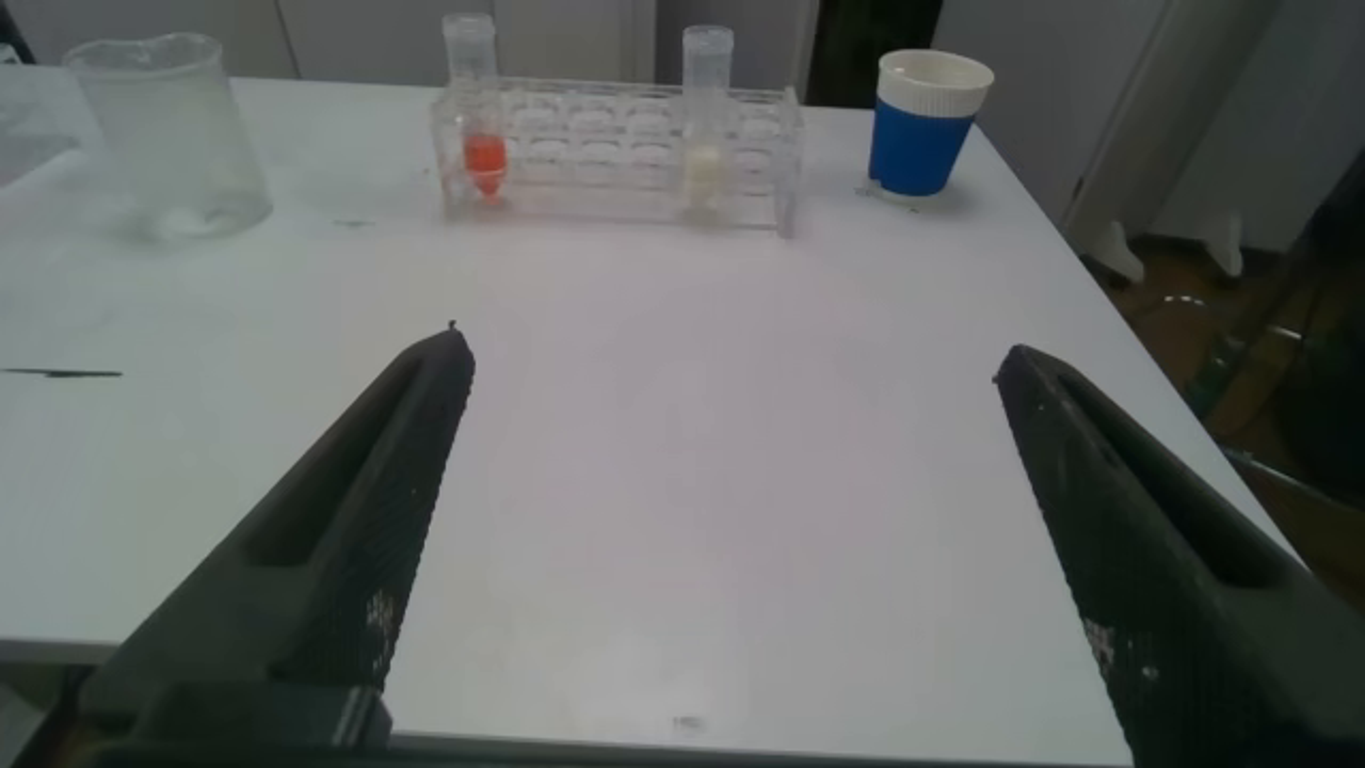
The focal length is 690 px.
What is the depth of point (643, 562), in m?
0.287
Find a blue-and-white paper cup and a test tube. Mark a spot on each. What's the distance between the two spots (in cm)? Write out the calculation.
Blue-and-white paper cup: at (930, 84), depth: about 45.6 cm
Test tube: at (485, 129), depth: about 46.3 cm
Difference in the image plane: about 29.8 cm
Depth difference = 46.3 - 45.6 = 0.7 cm
Straight-line distance = sqrt(difference in the image plane^2 + depth difference^2) = sqrt(29.8^2 + 0.7^2) = 29.8 cm
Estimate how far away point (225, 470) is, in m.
0.312
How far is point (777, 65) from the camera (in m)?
1.177
